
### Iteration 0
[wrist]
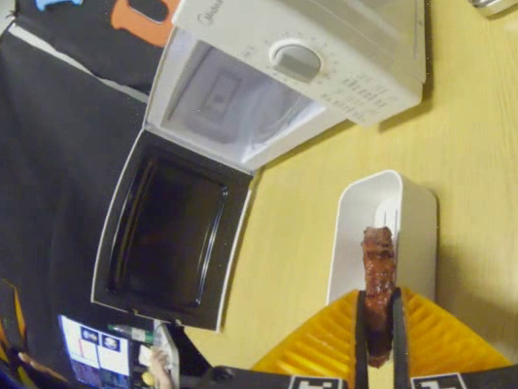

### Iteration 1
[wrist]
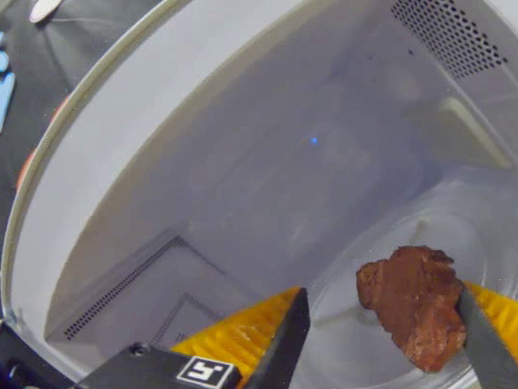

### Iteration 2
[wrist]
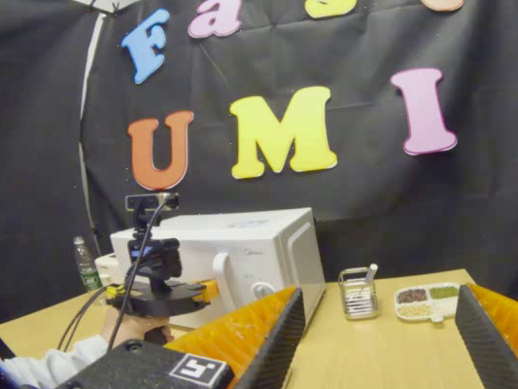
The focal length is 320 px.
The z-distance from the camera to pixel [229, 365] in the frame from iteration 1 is 3.3 inches.
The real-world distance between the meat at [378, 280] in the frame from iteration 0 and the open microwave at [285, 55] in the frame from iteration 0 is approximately 7.7 inches.
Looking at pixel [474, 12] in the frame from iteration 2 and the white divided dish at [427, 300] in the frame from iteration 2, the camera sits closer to the white divided dish at [427, 300] in the frame from iteration 2.
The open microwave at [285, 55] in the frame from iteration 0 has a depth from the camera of 8.7 inches.
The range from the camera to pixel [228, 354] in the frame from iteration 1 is 3.9 inches.
